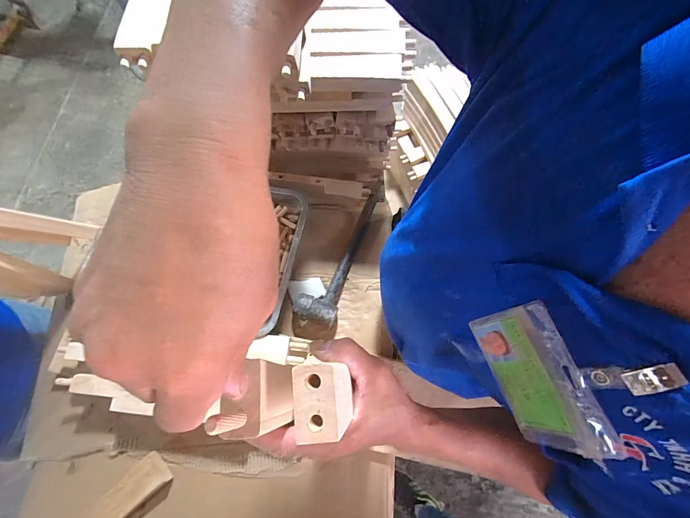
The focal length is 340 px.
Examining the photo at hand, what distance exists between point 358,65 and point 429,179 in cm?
26.2

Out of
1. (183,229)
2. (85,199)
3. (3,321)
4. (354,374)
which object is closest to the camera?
(183,229)

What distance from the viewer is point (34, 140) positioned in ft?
5.831

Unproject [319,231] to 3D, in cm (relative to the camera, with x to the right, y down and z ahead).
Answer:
(-5.3, -5.8, 71.0)

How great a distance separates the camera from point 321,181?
70.8 cm

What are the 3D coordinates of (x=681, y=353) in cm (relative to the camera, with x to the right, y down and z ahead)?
(16.1, 4.5, 16.0)

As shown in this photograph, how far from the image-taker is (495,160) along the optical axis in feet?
0.790

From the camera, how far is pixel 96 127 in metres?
1.769

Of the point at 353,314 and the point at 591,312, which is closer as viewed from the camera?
the point at 591,312

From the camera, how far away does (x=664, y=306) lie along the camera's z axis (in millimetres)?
170

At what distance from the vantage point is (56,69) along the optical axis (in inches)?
70.91

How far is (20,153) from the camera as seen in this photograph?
5.810 feet

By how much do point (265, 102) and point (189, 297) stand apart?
90 mm

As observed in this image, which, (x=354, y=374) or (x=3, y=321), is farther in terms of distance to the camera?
(x=3, y=321)

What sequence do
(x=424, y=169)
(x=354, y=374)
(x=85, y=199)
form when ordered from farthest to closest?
(x=424, y=169)
(x=85, y=199)
(x=354, y=374)

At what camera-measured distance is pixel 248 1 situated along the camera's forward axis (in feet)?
0.496

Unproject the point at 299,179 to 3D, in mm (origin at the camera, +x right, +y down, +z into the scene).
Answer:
(-95, -165, 697)

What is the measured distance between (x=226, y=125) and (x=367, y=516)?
2.107 ft

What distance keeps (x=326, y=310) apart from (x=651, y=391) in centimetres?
48.1

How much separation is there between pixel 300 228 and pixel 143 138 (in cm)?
50.6

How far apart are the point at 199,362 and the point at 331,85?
48.0cm

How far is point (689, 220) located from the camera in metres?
0.157

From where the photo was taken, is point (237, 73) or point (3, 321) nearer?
point (237, 73)
